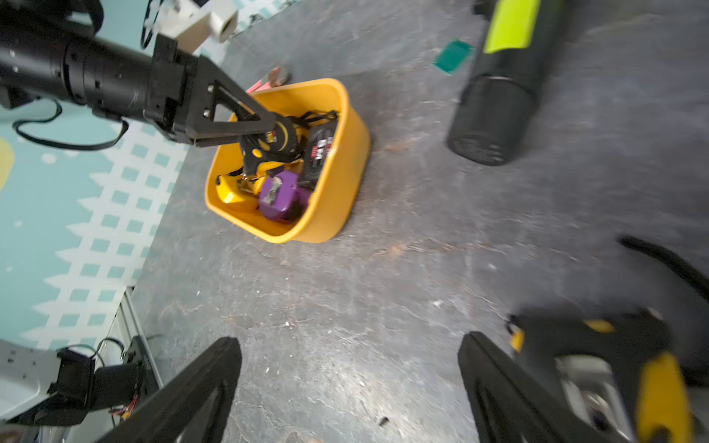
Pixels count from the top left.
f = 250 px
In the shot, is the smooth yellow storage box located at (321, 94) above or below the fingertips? above
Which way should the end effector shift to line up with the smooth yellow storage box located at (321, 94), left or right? left
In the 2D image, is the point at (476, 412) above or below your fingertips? below
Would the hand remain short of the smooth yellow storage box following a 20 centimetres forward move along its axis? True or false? true
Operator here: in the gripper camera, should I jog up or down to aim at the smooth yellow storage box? up
